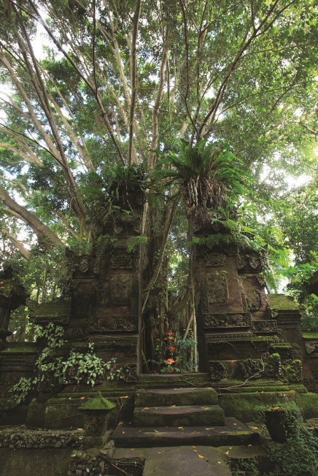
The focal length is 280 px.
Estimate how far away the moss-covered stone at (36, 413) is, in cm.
402.1
